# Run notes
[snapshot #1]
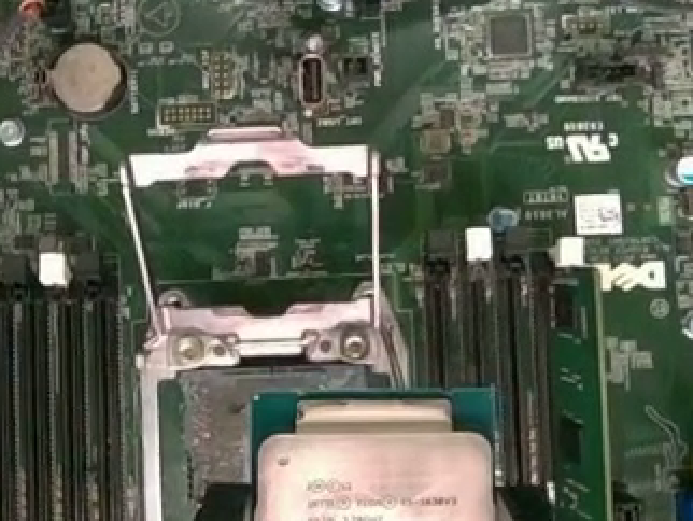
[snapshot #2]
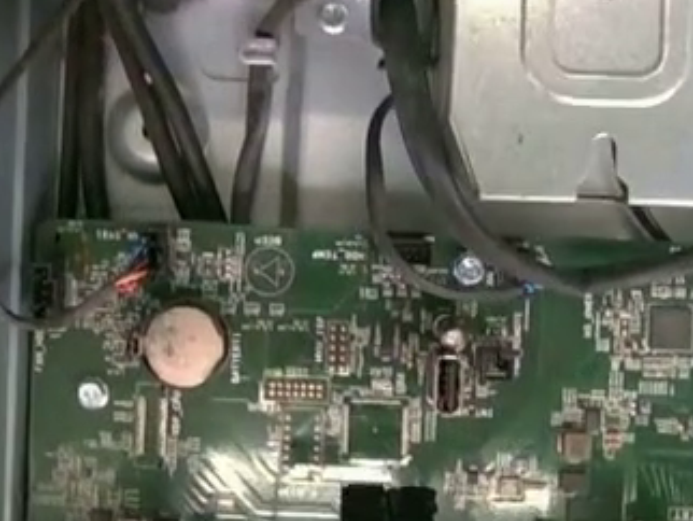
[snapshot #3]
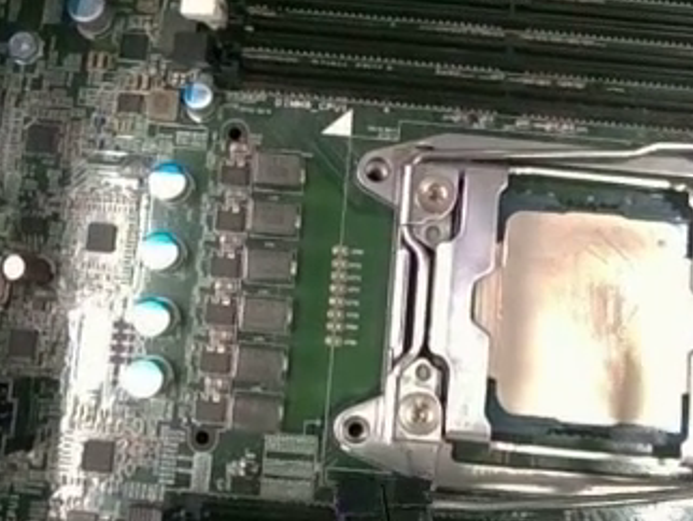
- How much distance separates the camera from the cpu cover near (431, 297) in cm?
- Seen from the camera, the cpu cover near (431, 297) lies at a depth of 18 centimeters.
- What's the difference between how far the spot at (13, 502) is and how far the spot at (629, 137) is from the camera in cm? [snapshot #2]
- The extra depth of the spot at (13, 502) over the spot at (629, 137) is 8 centimeters.
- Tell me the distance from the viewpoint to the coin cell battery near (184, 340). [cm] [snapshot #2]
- From the lens, the coin cell battery near (184, 340) is about 21 centimeters away.
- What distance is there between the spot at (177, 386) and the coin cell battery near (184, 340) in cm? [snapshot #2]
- The straight-line distance between the spot at (177, 386) and the coin cell battery near (184, 340) is 1 centimeter.
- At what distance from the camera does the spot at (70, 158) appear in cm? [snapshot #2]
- The spot at (70, 158) has a depth from the camera of 23 centimeters.
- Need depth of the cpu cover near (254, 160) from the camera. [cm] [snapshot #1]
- The cpu cover near (254, 160) is at a depth of 24 centimeters.
